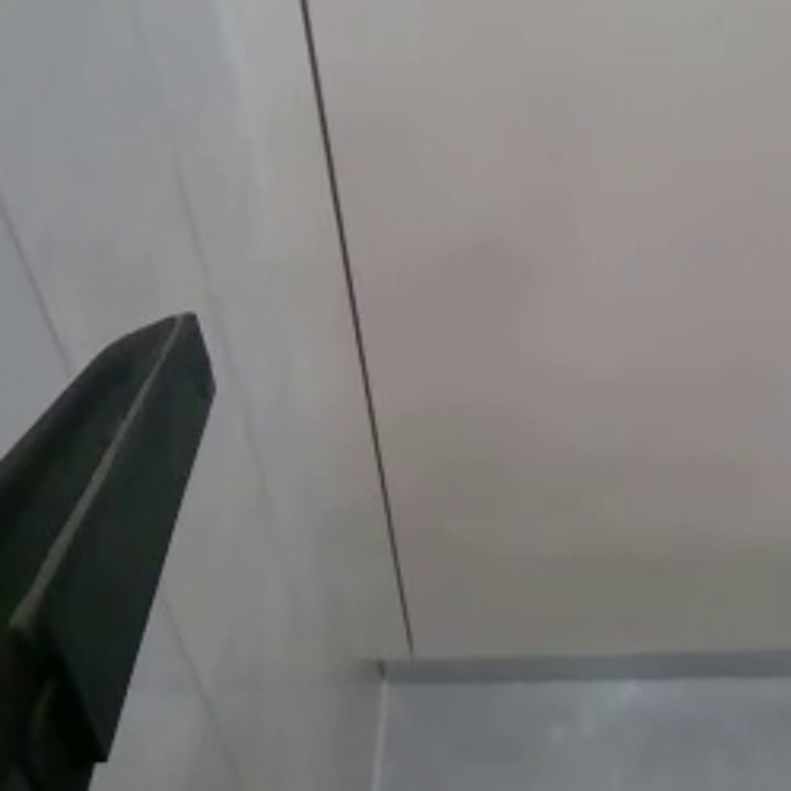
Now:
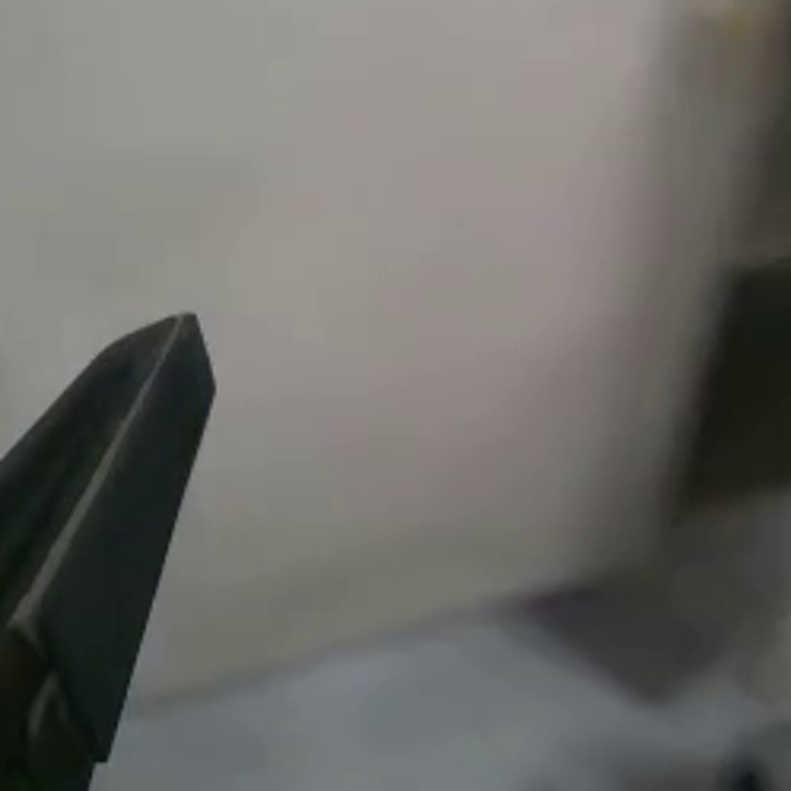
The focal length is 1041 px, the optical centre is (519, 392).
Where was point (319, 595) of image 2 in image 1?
[604, 600]
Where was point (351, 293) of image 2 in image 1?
[708, 249]
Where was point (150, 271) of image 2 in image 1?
[517, 186]
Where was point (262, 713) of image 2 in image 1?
[520, 720]
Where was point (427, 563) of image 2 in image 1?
[722, 593]
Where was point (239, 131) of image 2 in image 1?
[633, 43]
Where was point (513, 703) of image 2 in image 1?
[786, 780]
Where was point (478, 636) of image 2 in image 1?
[758, 699]
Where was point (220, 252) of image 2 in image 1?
[588, 177]
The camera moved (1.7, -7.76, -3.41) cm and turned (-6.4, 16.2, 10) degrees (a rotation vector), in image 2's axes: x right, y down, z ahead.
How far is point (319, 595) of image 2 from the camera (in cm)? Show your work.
Same point in image 1: (604, 600)
Lens distortion: small
Corrected for the turn = (604, 600) rotated by (6.4, -16.2, -10) degrees = (334, 491)
Parallax in y = 491 - 595 = -104 px
Pixels from centre = 491 - 392 = 99 px
Depth = (focal length · move down - pixels from centre · move ahead) / parallax = (1041 · (-7.76) - 99 · (-3.41)) / (-104) = (-8078.16 - (-337.59)) / (-104) = -7740.57 / (-104) = 74.4 cm
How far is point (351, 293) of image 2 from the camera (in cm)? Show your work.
Same point in image 1: (708, 249)
Lens distortion: small
Corrected for the turn = (708, 249) rotated by (6.4, -16.2, -10) degrees = (375, 124)
Parallax in y = 124 - 293 = -169 px
Pixels from centre = 124 - 392 = -268 px
Depth = (focal length · move down - pixels from centre · move ahead) / parallax = (1041 · (-7.76) - (-268) · (-3.41)) / (-169) = (-8078.16 - 913.88) / (-169) = -8992.04 / (-169) = 53.2 cm
